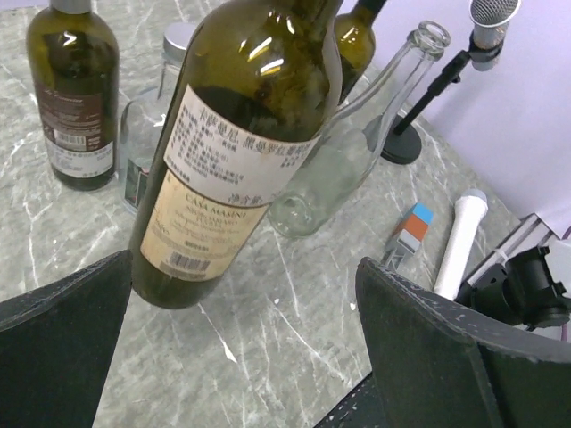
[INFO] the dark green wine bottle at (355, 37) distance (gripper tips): 39.0 cm
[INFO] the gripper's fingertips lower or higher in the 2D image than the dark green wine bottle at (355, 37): lower
